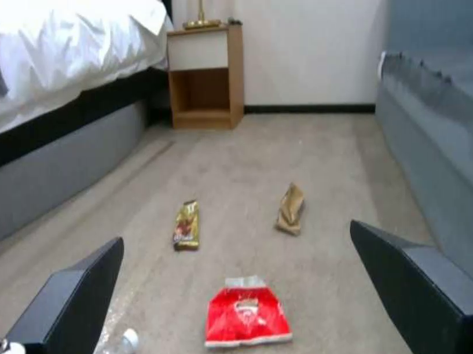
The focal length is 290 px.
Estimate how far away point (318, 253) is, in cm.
74.4
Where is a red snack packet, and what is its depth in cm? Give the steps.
Pixel: (245, 313)
Opposite edges: (208, 315), (280, 307)
Span in pixels = √((280 - 208)² + (315 - 307)²) = 72 px
True span ≈ 14.5 cm
Depth = focal length · true span / span in pixels = 290 · 14.5 / 72 = 58.4 cm
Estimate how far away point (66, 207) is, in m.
1.086
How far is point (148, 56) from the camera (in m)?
1.505
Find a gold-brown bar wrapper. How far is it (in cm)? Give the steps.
Pixel: (187, 233)
Opposite edges: (175, 225), (198, 225)
Span in pixels = 198 - 175 = 23 px
True span ≈ 6.9 cm
Depth = focal length · true span / span in pixels = 290 · 6.9 / 23 = 87.0 cm
